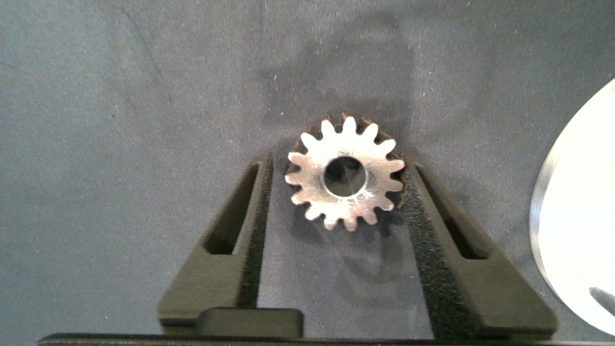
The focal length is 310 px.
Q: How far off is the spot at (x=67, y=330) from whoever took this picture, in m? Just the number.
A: 0.170
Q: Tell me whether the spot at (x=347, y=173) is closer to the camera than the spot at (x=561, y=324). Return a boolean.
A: true
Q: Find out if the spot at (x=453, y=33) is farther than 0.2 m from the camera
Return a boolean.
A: false
